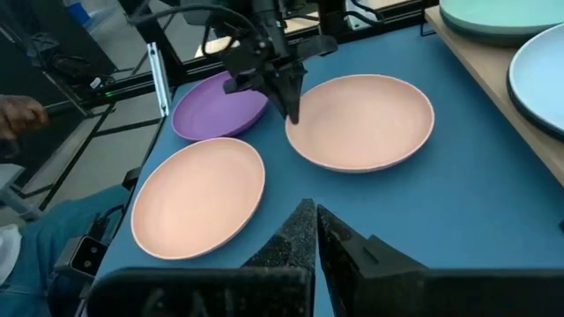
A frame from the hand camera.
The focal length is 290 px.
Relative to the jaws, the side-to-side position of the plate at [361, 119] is 10.1cm to the right.
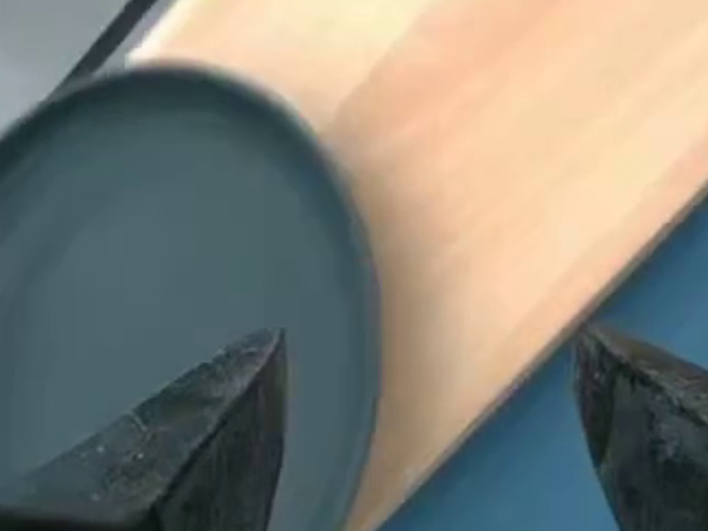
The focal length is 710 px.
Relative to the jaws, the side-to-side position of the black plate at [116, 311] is 9.8cm to the left.
